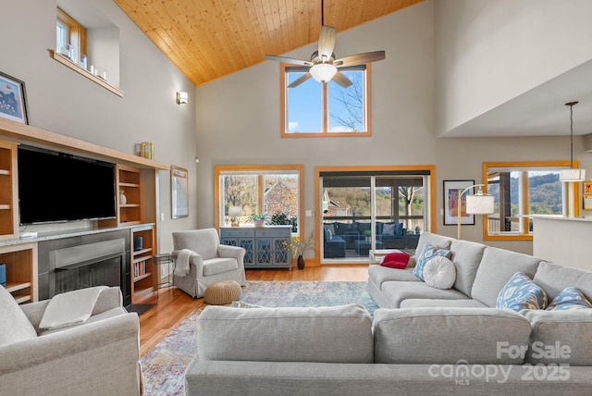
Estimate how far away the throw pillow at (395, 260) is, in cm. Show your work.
Edge pixels: (383, 258), (409, 261)
Actual size ≈ 33.1 cm
Size in pixels = √((409 - 383)² + (261 - 258)²) = 26 px
Focal length ≈ 310 px
Distance from the camera = focal length · actual size / size in pixels = 310 · 33.1 / 26 = 394.7 cm
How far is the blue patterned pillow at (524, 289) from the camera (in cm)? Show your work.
Edge pixels: (496, 298), (547, 297)
Actual size ≈ 31.0 cm
Size in pixels = √((547 - 496)² + (298 - 297)²) = 51 px
Distance from the camera = focal length · actual size / size in pixels = 310 · 31.0 / 51 = 188.4 cm
